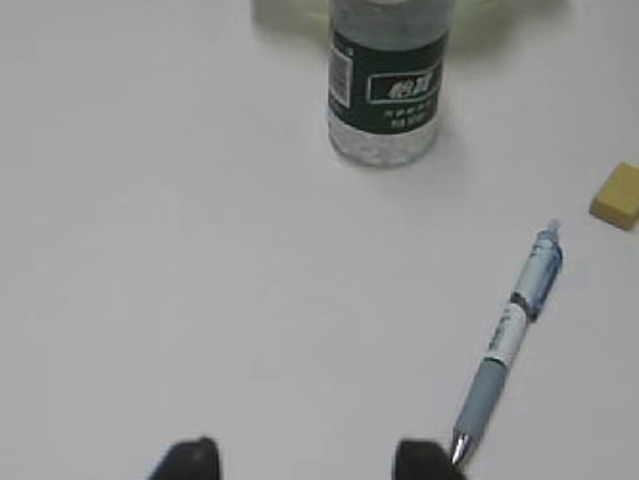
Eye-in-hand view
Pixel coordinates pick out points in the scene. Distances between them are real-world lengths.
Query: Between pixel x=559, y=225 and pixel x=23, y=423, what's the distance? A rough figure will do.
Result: roughly 27 cm
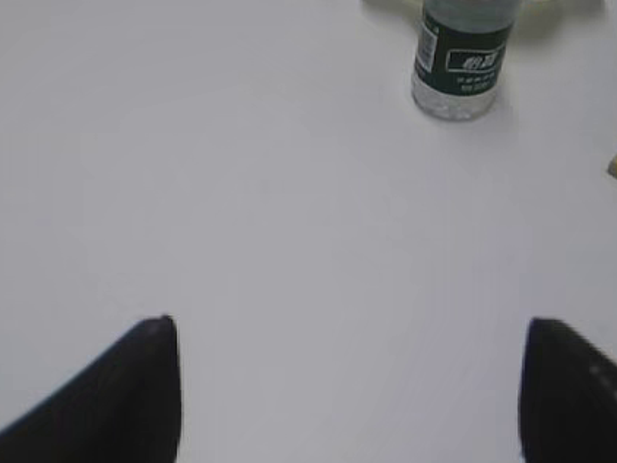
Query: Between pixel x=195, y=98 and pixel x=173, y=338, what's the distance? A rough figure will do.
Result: roughly 41 cm
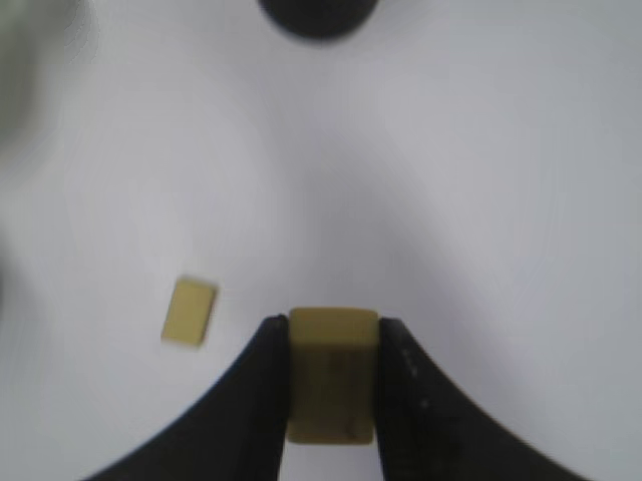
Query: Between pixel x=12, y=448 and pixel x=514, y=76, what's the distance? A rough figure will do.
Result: roughly 36 cm
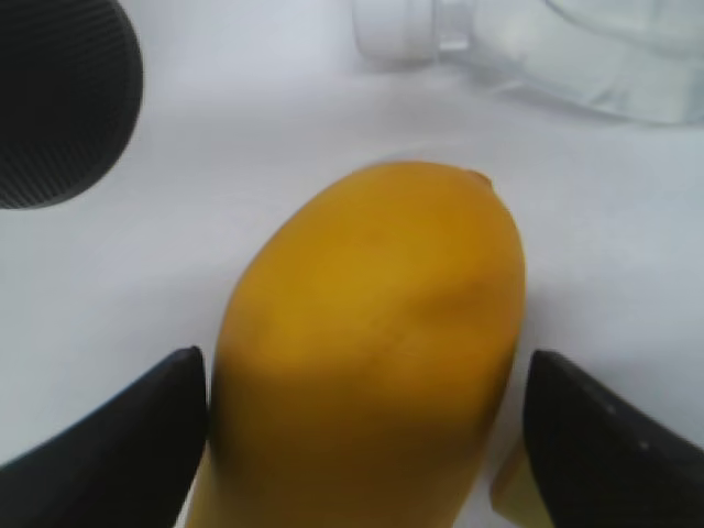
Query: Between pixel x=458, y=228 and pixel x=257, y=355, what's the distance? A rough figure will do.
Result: roughly 5 cm
